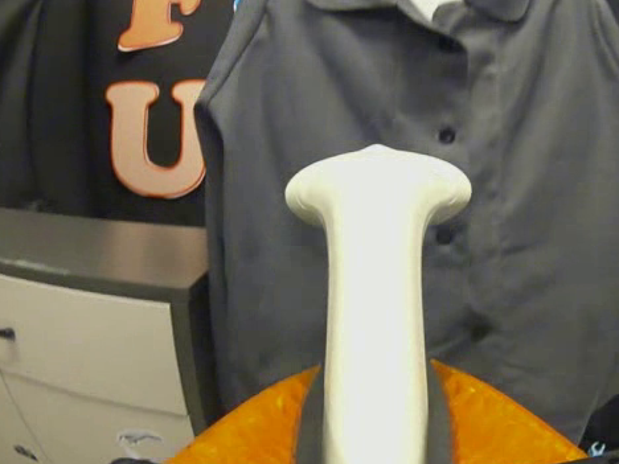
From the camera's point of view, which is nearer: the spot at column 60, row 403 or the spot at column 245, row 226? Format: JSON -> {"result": "spot at column 245, row 226"}
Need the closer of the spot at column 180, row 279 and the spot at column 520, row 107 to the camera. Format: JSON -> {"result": "spot at column 520, row 107"}
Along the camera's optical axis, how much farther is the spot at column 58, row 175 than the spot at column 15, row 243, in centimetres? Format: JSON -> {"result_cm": 62.7}
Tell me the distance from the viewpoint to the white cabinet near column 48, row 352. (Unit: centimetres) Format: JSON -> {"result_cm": 43.1}
